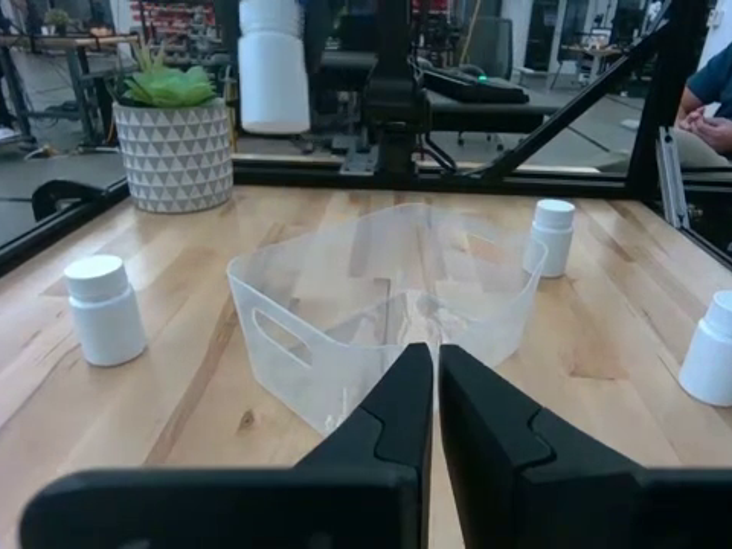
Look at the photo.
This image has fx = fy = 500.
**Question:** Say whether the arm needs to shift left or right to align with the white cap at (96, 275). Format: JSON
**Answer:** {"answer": "left"}

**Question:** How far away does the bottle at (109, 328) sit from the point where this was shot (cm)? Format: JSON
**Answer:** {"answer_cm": 34.1}

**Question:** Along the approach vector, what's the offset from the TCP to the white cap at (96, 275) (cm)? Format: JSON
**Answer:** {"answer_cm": 21.0}

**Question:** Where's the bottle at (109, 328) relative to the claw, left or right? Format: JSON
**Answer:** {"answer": "left"}

